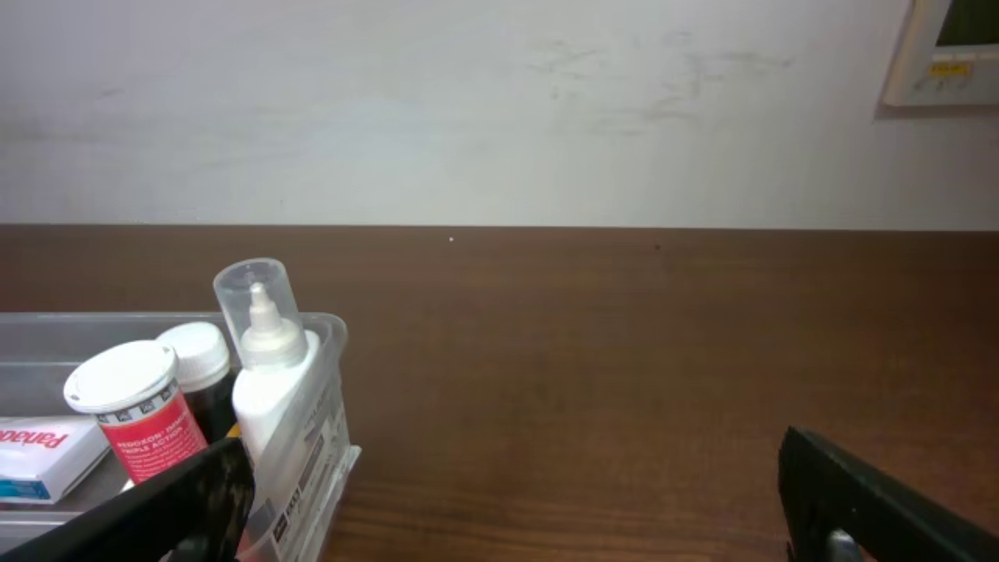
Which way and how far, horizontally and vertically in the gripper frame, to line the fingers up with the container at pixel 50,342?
26.5 cm left, 8.7 cm down
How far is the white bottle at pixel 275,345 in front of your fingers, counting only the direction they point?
~12.3 cm
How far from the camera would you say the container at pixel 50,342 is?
~29.7 cm
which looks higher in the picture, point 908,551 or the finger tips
the finger tips
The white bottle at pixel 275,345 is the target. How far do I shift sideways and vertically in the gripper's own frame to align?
10.0 cm left, 5.1 cm down
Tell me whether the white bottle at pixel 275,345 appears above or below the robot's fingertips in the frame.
above
